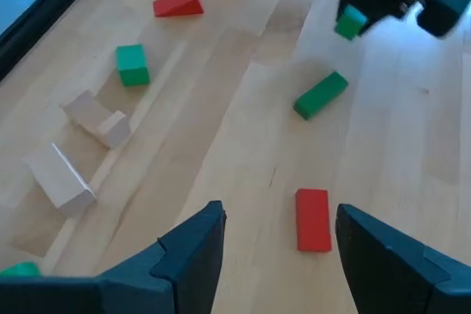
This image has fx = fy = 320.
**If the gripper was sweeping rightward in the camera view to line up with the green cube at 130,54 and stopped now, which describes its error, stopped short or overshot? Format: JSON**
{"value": "overshot"}

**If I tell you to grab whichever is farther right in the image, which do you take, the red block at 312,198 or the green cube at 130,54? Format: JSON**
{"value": "the red block"}

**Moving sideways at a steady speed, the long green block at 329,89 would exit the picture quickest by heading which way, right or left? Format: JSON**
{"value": "right"}

